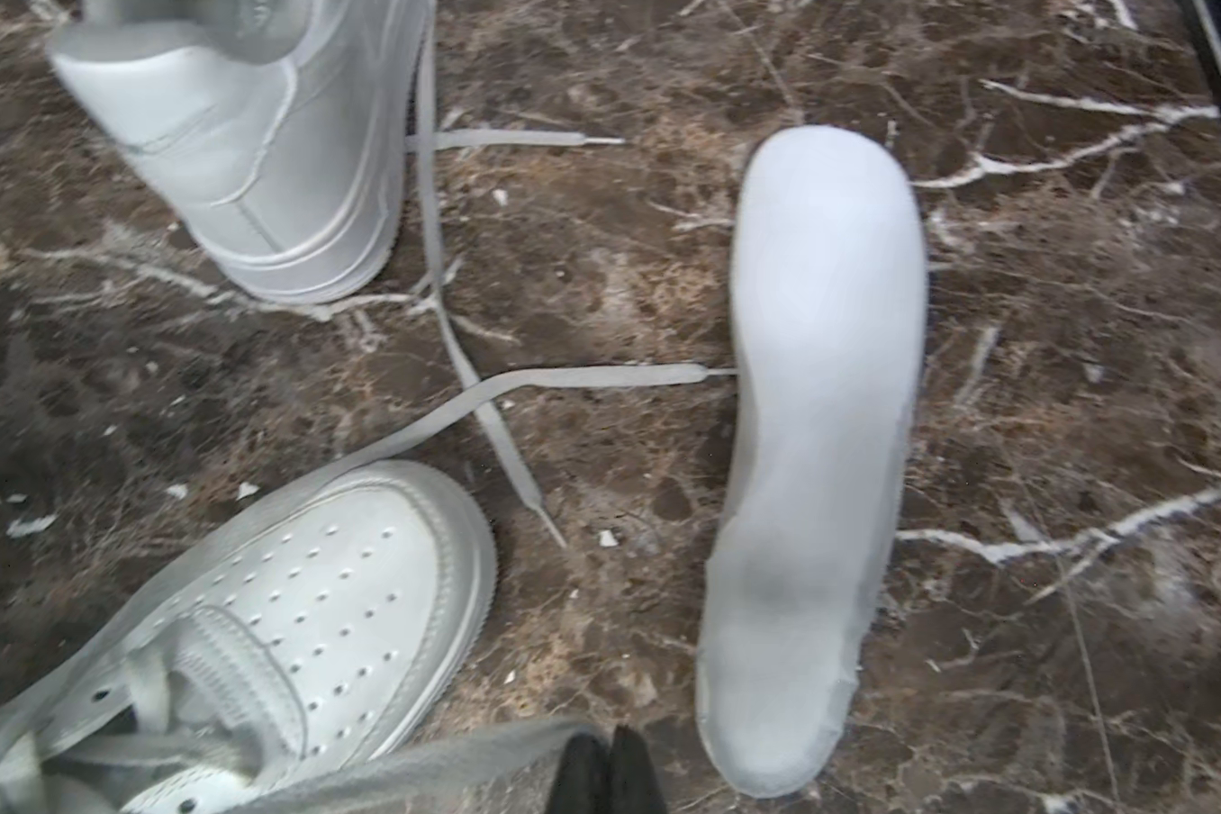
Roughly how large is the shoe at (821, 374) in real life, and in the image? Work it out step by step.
Real span ≈ 26.1 cm
Edges: (786, 792), (842, 129)
Span in the image = √((842 − 786)² + (792 − 129)²) = 665 px
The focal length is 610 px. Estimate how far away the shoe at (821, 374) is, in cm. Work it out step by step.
Distance from the camera = focal length × real span / span in the image = 610 × 26.1 / 665 = 23.9 cm
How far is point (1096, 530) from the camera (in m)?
0.249
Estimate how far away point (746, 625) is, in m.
0.207
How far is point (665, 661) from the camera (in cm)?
23.5
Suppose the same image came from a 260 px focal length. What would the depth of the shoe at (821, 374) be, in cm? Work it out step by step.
Distance from the camera = focal length × real span / span in the image = 260 × 26.1 / 665 = 10.2 cm
